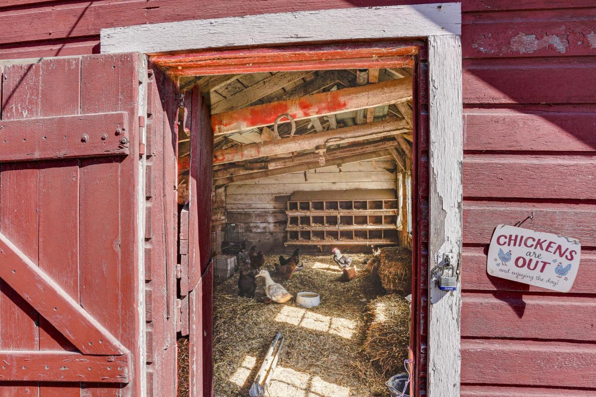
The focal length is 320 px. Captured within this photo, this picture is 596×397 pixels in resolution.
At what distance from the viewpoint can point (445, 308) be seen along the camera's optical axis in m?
1.48

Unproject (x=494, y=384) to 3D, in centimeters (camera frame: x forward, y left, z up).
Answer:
(150, -91, -86)

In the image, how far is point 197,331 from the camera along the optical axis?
209 cm

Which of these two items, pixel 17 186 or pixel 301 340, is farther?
pixel 301 340

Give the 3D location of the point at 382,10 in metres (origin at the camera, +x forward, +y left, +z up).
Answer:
(1.55, -0.39, 0.88)

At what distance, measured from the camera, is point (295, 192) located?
10.3 metres

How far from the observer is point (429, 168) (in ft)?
4.98

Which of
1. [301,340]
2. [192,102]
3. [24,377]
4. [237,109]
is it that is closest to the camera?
[24,377]

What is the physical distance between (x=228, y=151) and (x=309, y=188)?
4.78 meters

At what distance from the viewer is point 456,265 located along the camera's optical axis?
1470 mm

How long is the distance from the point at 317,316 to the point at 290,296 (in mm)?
918

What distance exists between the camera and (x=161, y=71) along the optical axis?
68.9 inches

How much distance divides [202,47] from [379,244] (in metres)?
8.47

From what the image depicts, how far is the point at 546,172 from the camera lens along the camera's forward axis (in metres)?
1.51

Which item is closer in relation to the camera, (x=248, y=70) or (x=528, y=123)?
(x=528, y=123)

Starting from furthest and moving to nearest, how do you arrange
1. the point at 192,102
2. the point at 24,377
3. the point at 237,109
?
the point at 237,109, the point at 192,102, the point at 24,377

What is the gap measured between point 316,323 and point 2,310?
4.41 metres

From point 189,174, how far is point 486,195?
169cm

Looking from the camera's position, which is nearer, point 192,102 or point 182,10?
point 182,10

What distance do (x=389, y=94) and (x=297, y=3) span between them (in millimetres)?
2002

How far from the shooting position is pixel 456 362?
146cm

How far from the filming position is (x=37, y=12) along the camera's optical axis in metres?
1.77

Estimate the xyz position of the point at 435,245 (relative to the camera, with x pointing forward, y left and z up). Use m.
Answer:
(1.48, -0.62, -0.21)
